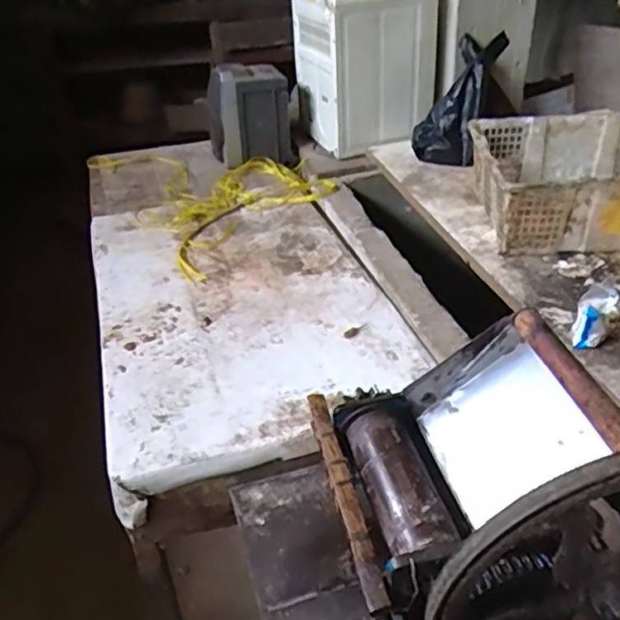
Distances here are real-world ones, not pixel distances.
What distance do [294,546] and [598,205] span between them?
839 mm

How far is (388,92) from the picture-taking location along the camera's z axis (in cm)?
162.8

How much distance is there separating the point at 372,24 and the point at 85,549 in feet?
4.587

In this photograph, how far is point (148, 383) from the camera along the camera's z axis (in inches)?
40.32

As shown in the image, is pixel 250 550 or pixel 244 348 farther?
pixel 244 348

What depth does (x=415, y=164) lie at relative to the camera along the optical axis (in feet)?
5.247

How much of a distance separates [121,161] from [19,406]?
81.7cm

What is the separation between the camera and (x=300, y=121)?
74.15 inches

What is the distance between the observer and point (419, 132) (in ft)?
5.196

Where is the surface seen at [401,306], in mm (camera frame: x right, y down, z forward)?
(176, -7, 1175)

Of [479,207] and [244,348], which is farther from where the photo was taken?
[479,207]

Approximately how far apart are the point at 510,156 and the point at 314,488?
3.159 ft

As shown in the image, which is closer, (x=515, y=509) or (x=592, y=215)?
(x=515, y=509)

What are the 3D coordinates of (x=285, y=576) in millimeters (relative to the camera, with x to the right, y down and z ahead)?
(-29, 308, 710)

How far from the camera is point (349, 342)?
1.089m

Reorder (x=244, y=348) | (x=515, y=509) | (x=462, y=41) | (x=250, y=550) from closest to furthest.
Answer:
(x=515, y=509) → (x=250, y=550) → (x=244, y=348) → (x=462, y=41)

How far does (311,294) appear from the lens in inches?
48.15

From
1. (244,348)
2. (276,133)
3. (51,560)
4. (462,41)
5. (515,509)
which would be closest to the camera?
(515,509)

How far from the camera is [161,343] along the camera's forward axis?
1107mm

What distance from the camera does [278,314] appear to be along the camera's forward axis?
117.4 centimetres

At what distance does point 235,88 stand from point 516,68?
0.780 metres

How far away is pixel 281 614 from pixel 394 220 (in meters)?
1.160

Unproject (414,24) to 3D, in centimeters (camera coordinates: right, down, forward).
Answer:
(26.5, -72.7, 155.0)
